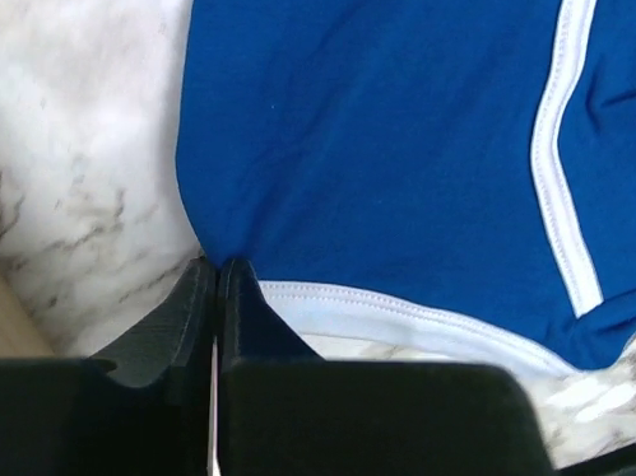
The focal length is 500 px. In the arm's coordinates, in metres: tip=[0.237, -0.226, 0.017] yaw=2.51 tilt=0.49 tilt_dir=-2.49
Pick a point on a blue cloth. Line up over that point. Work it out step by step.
Blue cloth: at (370, 49)
Where the gripper would land: (220, 262)
Error right in the image: about 0.041 m
Error up in the image: about 0.063 m
Image right, in the arm's axes = (cos(yaw), sin(yaw)) = (cos(2.51), sin(2.51)) = (-0.807, 0.590)
Image up, in the arm's axes = (-sin(yaw), cos(yaw)) = (-0.590, -0.807)
Move = error right * image right + error up * image up = 0.041 * (-0.807, 0.590) + 0.063 * (-0.590, -0.807) = (-0.070, -0.027) m
New position = tip + move = (0.237, -0.226) + (-0.070, -0.027) = (0.167, -0.253) m
Length of the move = sqrt((-0.070)^2 + (-0.027)^2) = 0.075 m
Lined up before the move (within 0.02 m)? 0.075 >= 0.02, so no
